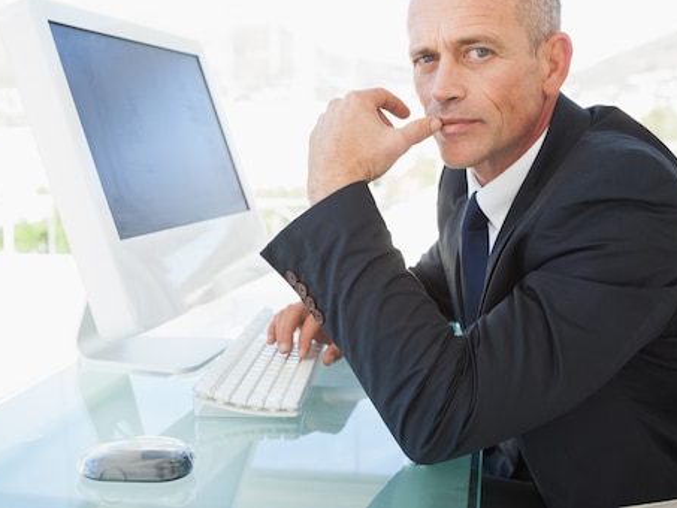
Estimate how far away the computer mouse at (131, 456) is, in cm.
86.9
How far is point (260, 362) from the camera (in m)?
1.136
